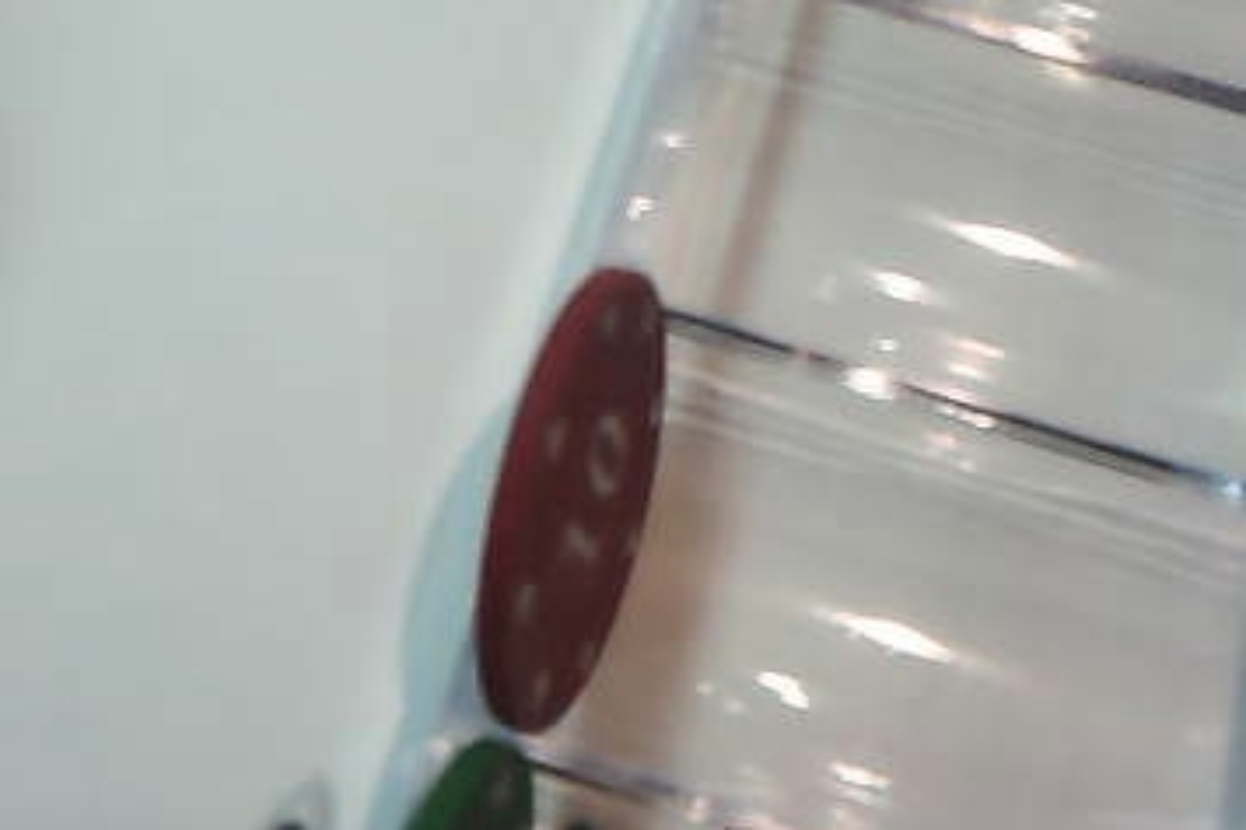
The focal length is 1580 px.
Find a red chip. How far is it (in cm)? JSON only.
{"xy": [568, 513], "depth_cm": 12.2}
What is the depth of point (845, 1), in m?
0.176
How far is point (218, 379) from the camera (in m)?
0.155
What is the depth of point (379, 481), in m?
0.152
